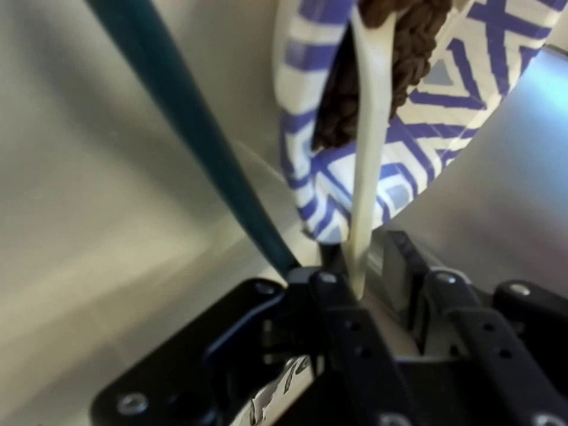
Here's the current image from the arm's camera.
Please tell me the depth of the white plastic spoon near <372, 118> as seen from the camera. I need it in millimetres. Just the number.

120

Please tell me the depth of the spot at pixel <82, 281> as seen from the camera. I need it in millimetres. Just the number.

126

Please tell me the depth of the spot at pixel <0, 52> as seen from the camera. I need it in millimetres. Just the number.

74

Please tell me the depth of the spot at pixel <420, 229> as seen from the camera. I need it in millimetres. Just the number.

237

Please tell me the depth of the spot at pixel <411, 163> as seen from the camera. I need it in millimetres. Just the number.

177

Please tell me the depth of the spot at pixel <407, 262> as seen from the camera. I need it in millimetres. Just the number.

142

